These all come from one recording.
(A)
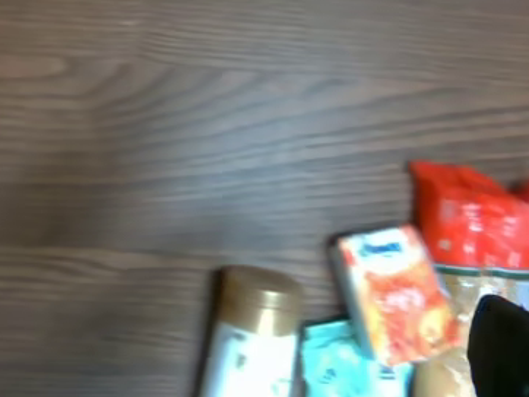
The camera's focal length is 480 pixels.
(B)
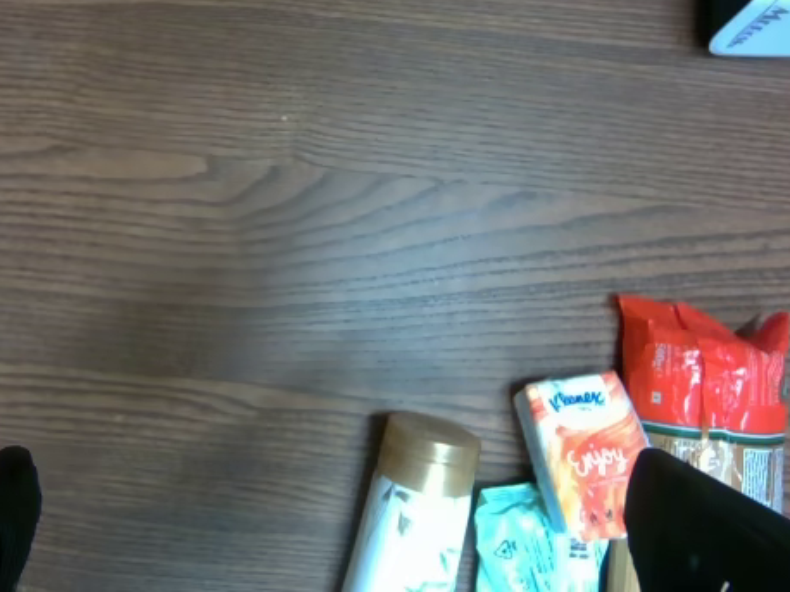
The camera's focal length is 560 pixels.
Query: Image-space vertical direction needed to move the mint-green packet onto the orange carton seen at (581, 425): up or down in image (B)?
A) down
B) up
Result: B
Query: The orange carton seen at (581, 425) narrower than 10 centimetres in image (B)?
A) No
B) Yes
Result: B
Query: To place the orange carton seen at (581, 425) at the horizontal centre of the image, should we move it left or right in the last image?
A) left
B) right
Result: A
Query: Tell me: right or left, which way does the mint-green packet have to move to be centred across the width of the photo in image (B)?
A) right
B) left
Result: B
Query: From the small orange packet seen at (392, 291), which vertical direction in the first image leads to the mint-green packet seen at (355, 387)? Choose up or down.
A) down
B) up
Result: A
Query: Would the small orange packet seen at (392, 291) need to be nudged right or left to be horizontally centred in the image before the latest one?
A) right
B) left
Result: B
